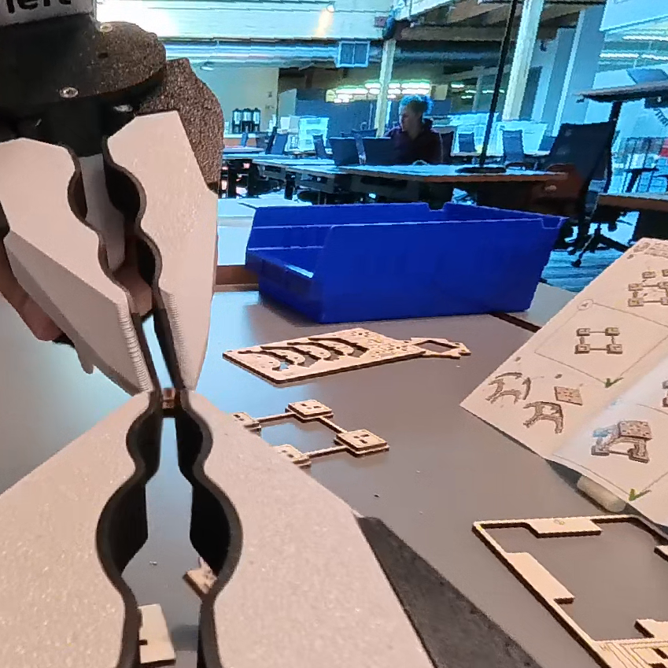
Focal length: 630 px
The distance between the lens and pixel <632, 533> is 0.357 m.
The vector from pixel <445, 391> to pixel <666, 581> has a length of 0.241 m.
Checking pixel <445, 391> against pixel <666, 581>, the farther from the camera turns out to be pixel <445, 391>.
